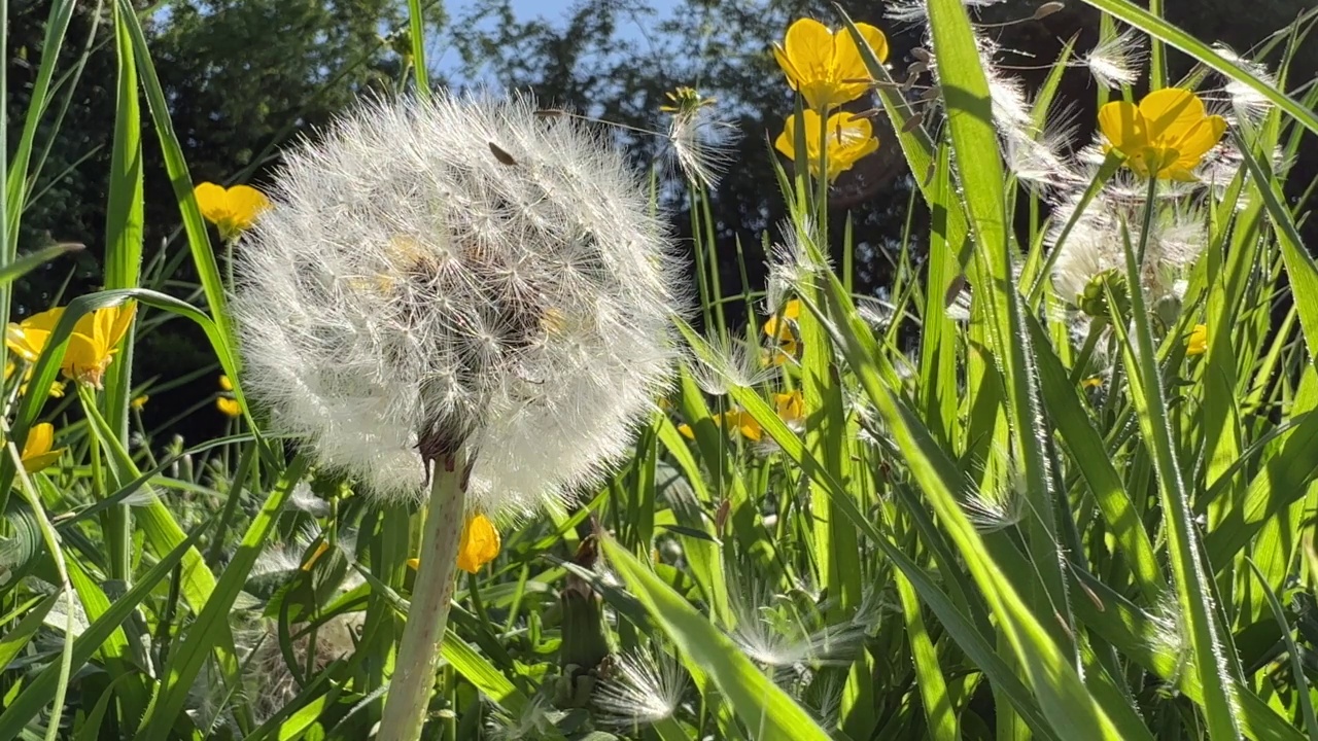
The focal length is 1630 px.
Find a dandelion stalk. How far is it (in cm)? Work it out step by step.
Pixel: (427, 605)
Opposite edges: (401, 740), (456, 455)
Size in pixels = √((456 - 401)² + (740 - 455)²) = 290 px
Real size ≈ 3.2 cm
Distance = focal length × real size / size in pixels = 1630 × 3.2 / 290 = 18.0 cm
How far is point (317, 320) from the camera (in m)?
0.212
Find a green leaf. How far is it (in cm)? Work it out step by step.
Pixel: (216, 612)
Opposite edges: (145, 739), (301, 456)
Size in pixels = √((301 - 145)² + (739 - 456)²) = 323 px
Real size ≈ 4.2 cm
Distance = focal length × real size / size in pixels = 1630 × 4.2 / 323 = 21.2 cm
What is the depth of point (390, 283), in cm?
20.9
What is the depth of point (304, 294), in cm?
21.7
